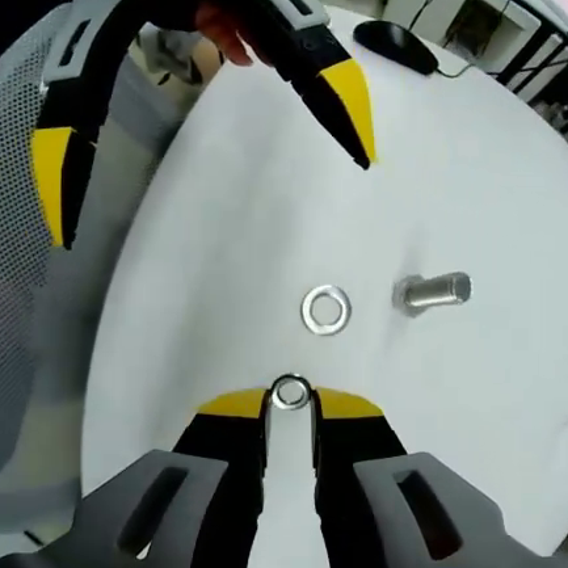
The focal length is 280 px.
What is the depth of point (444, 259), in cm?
20.3
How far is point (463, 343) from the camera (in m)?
0.192
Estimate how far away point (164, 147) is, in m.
0.214
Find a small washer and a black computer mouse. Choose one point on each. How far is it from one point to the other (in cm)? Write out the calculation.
Small washer: at (328, 291), depth ≈ 19.2 cm
Black computer mouse: at (390, 40), depth ≈ 22.4 cm
Offset in the image plane ≈ 29.8 cm
Depth offset = 22.4 − 19.2 = 3.2 cm
Total distance = √(offset in the image plane² + depth offset²) = √(29.8² + 3.2²) = 30.0 cm
